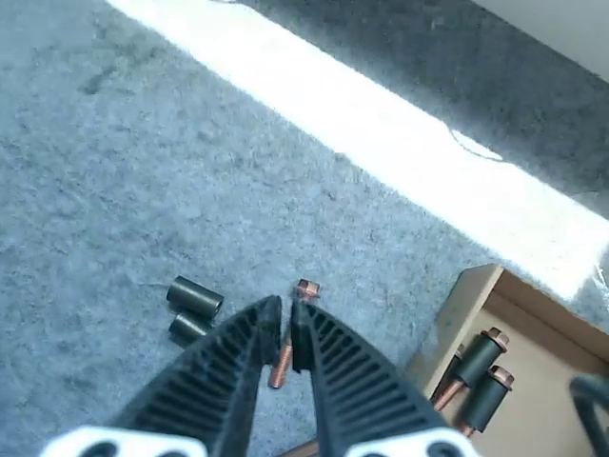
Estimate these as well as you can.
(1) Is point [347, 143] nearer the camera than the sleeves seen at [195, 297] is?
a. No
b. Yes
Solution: a
